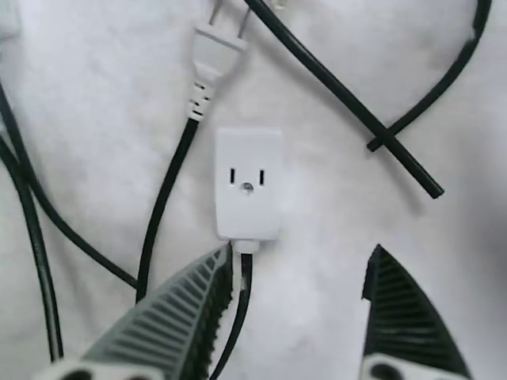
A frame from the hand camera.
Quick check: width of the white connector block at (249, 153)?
Approximately 0.03 m.
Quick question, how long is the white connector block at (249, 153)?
Approximately 0.06 m.
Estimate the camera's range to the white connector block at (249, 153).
Approximately 0.16 m.
